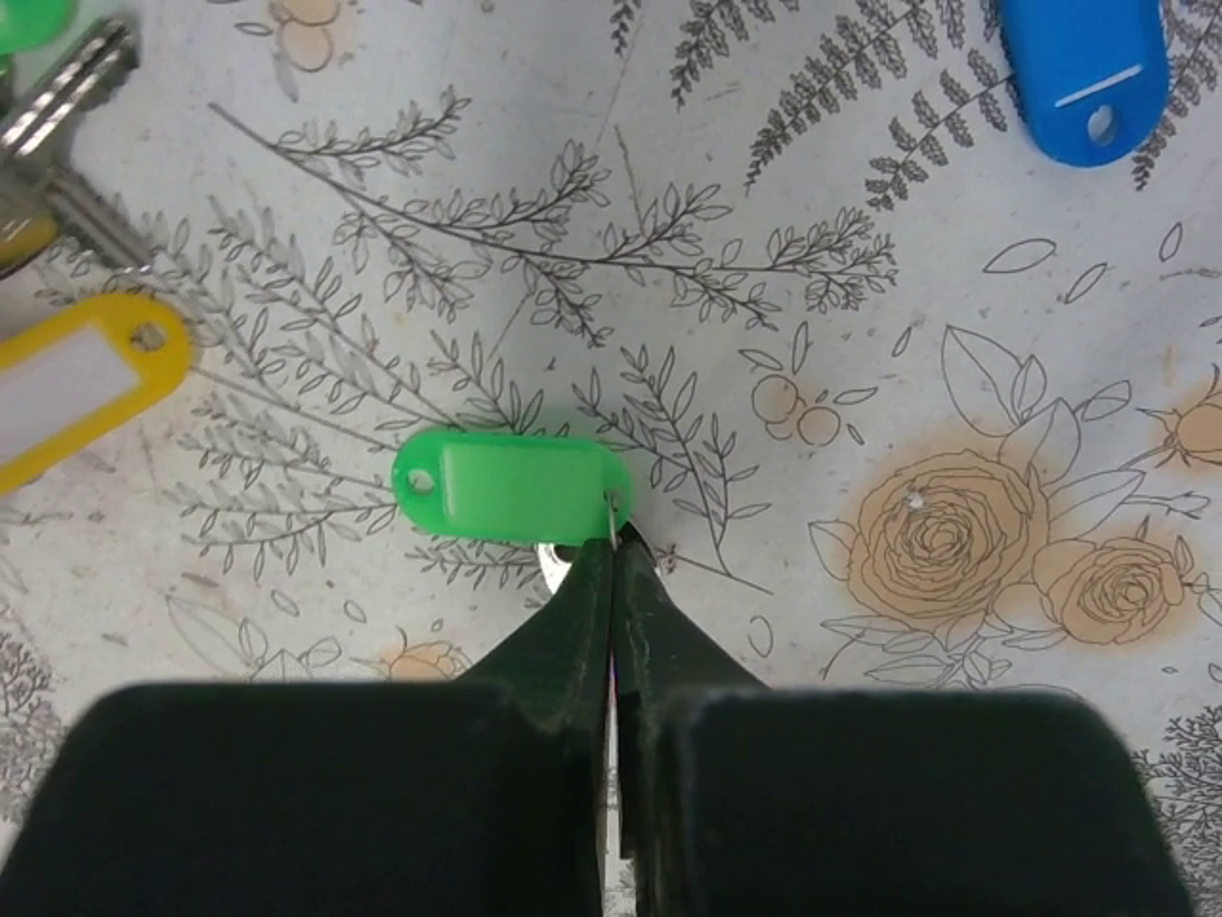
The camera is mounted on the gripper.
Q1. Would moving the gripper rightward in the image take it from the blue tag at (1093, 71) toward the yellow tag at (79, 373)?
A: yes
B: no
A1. B

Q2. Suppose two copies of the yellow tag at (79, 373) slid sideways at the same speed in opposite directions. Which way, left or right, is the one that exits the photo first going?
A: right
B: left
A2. B

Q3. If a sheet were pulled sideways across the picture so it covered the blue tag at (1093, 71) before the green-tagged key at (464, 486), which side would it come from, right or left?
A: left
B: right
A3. B

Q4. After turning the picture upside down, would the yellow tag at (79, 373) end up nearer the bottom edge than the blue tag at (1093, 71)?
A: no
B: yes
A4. A

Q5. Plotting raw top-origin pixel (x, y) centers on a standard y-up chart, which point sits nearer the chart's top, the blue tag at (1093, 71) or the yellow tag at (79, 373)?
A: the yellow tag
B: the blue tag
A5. A

